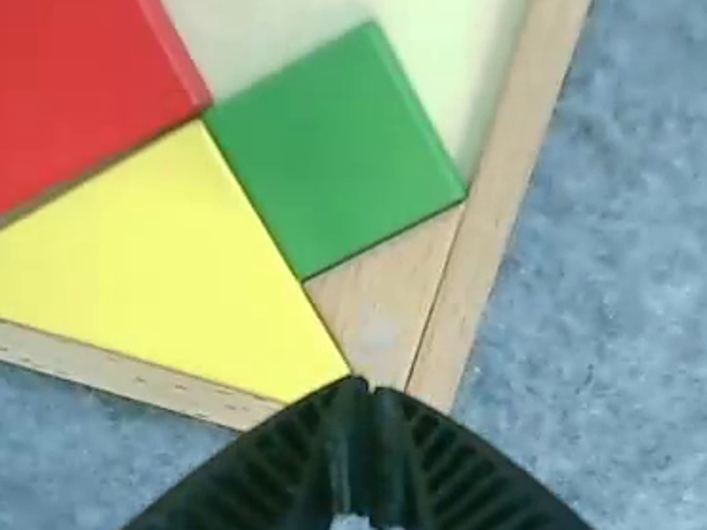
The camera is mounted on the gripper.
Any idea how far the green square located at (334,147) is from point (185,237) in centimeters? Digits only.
3.3
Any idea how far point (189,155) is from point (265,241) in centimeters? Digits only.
2.1
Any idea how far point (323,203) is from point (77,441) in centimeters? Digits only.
7.8
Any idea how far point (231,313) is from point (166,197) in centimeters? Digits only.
2.5
